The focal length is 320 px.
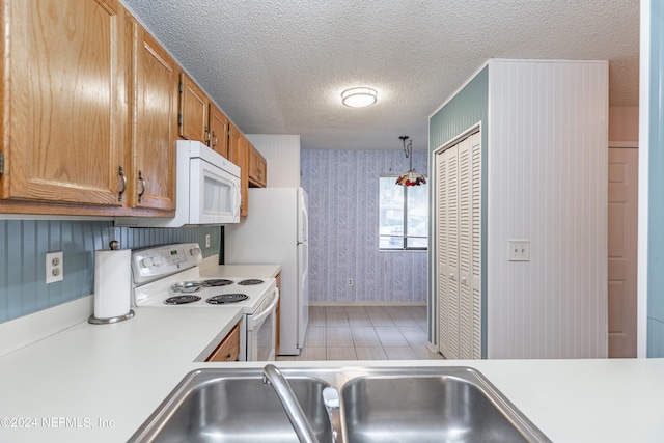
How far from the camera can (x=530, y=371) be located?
89 cm

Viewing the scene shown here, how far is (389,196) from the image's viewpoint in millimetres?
5016

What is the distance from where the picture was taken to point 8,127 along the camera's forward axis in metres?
0.71

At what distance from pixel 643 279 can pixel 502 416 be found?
0.71 meters

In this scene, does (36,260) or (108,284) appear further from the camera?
(108,284)

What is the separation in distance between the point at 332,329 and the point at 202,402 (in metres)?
3.10

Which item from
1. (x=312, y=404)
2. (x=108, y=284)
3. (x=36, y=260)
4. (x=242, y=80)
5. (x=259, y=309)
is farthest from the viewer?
(x=242, y=80)

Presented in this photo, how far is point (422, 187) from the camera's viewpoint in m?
5.05

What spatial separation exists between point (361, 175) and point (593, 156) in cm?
310

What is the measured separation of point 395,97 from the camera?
2699mm

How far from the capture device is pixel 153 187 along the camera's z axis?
1351 mm

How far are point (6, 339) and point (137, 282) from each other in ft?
2.13

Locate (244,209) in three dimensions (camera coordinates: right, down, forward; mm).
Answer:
(-790, -112, 2918)

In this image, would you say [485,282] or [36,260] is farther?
[485,282]

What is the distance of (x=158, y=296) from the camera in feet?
5.98

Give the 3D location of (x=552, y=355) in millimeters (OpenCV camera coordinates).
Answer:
(1406, 853, 2064)

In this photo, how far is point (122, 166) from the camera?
1.15m

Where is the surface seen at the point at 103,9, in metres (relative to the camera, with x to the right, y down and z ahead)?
(-0.75, -0.69, 1.06)

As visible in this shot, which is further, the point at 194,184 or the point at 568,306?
the point at 568,306

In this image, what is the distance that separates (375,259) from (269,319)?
2.93m

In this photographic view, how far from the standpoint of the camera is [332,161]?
488 centimetres

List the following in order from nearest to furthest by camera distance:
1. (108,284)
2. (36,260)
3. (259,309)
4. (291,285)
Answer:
(36,260) → (108,284) → (259,309) → (291,285)

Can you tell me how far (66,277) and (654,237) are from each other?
208 centimetres
